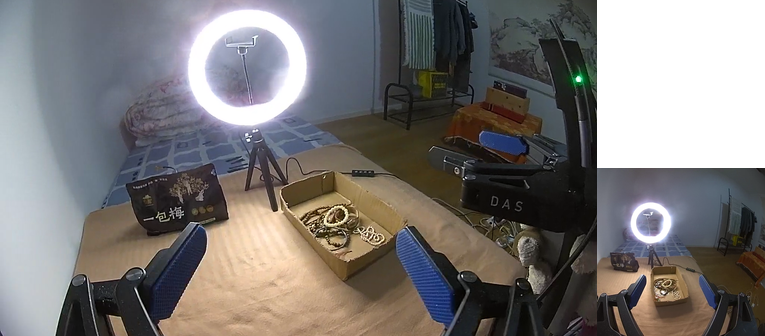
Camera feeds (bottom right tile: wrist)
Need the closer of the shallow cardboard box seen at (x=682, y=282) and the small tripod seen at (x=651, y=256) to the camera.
Looks like the shallow cardboard box.

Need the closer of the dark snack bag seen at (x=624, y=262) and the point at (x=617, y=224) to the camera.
Looks like the dark snack bag seen at (x=624, y=262).

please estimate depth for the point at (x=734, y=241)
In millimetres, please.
1769 mm from the camera.

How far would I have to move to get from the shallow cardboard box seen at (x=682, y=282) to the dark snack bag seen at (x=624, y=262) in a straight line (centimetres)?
They're about 43.1 cm apart.

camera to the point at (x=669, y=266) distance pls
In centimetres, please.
The depth is 52.6 cm.

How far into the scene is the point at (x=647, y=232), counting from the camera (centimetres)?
Roughly 46.7 cm.

